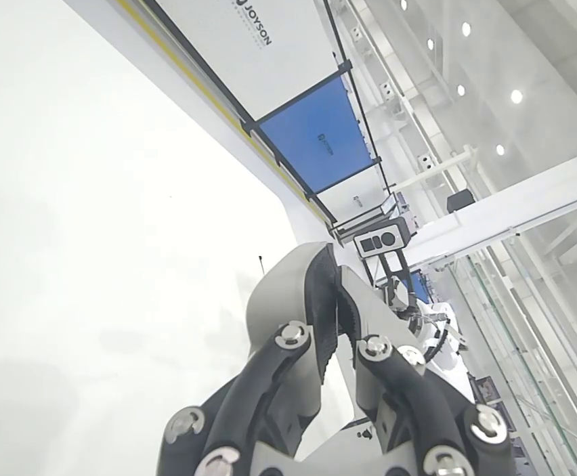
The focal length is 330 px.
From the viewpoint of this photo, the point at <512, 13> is 3.62 m away.
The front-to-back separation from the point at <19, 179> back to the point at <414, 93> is 4.84 m.
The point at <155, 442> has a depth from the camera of 0.25 m.
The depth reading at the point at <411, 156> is 4.77 m.
